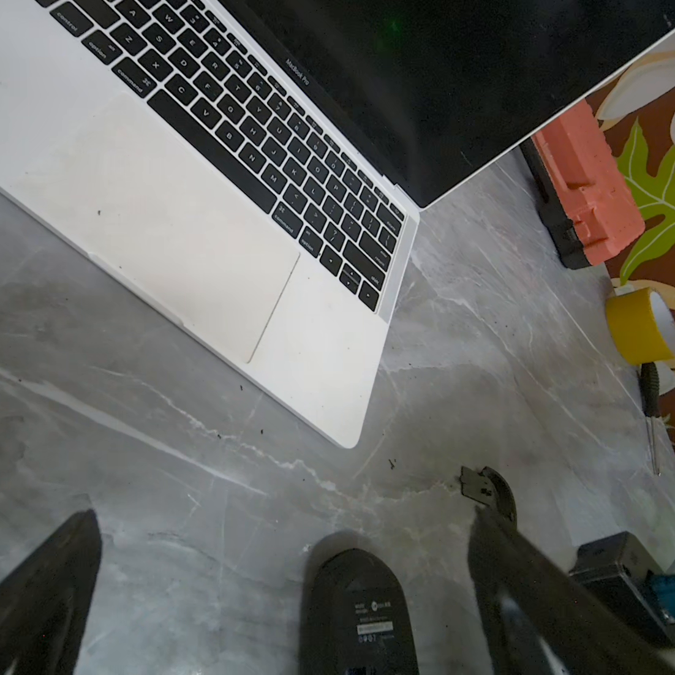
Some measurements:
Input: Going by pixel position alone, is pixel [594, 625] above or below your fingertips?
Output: Below.
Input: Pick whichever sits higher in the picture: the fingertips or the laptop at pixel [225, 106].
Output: The laptop at pixel [225, 106].
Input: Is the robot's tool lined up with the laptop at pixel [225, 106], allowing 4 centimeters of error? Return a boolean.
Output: False
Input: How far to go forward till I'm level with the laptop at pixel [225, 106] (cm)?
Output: 23.3 centimeters.
